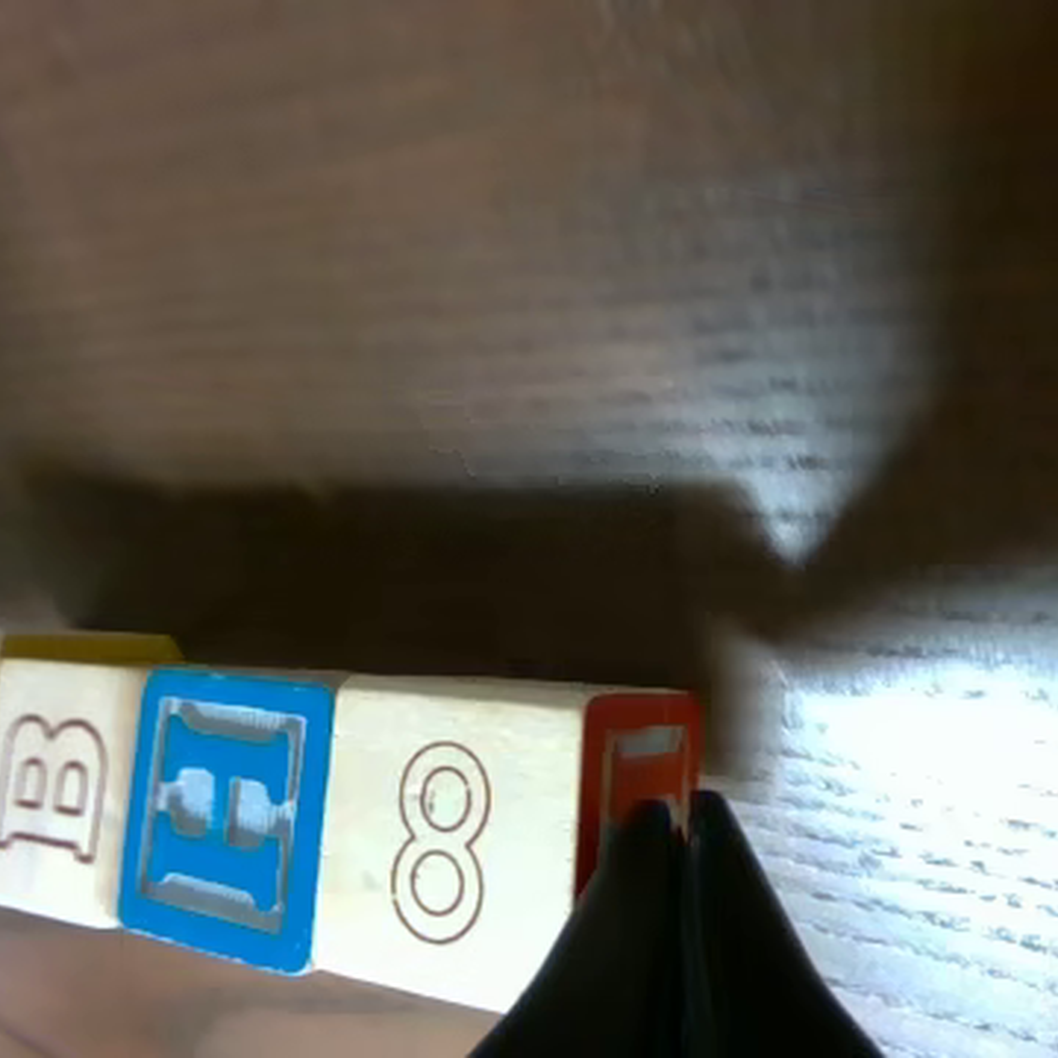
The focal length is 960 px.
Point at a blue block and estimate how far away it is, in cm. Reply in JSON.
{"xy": [224, 836], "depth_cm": 10.8}
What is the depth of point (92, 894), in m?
0.12
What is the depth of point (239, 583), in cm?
14.2
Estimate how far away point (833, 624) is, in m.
0.10
